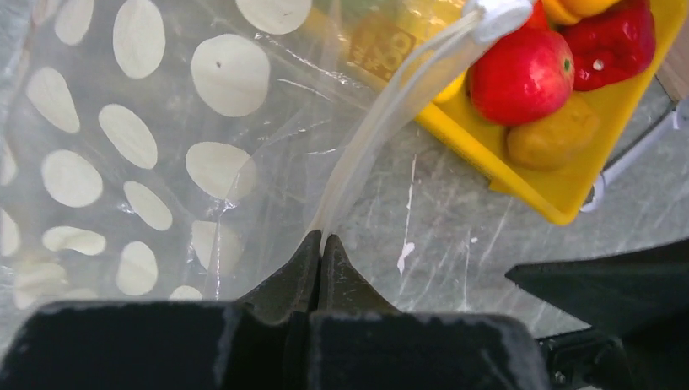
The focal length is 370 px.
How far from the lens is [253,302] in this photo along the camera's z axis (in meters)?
0.08

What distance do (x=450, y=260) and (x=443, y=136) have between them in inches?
6.03

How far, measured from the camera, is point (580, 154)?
1.146ft

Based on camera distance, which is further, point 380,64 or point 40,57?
point 380,64

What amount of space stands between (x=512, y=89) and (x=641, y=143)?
29.3cm

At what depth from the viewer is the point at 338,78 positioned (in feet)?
0.93

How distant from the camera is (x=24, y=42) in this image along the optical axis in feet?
0.69

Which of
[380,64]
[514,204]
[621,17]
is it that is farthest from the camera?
[514,204]

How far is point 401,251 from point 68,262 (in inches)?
10.38

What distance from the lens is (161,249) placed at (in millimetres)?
262

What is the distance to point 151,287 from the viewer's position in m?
0.26

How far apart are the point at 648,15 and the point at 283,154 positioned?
33.4 cm

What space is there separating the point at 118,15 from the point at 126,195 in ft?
0.38

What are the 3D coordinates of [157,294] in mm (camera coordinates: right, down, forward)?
(-139, 74, 267)

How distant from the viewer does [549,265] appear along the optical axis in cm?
20.0

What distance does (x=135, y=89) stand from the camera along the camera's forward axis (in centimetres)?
23.7

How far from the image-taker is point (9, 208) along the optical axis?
22.4 cm

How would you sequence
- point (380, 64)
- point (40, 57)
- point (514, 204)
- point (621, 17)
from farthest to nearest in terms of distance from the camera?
point (514, 204), point (621, 17), point (380, 64), point (40, 57)

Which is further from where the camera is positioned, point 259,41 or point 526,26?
point 526,26

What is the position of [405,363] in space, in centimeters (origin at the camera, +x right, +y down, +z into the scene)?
(0.5, 1.4, 3.1)

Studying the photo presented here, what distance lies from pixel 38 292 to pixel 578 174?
447mm

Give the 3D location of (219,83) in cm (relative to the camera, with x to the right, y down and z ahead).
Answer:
(-8.8, -7.9, 25.6)
